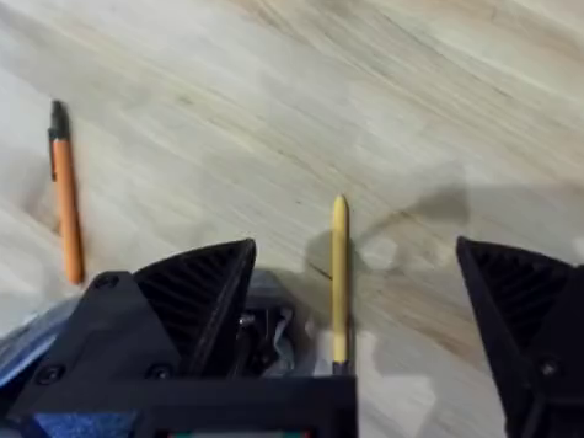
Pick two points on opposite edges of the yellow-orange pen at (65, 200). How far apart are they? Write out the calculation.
True size ≈ 14.7 cm
Opposite edges: (55, 101), (74, 283)
Size in the image = sqrt((74 - 55)^2 + (283 - 101)^2) = 183 px
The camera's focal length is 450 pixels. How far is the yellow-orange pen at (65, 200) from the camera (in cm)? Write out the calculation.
Distance = focal length * true size / size in the image = 450 * 14.7 / 183 = 36.1 cm
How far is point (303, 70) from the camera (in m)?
0.334
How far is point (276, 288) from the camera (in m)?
0.320
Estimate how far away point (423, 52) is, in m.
0.319
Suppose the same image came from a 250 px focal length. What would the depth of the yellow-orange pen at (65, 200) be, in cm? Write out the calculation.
Distance = focal length * true size / size in the image = 250 * 14.7 / 183 = 20.1 cm
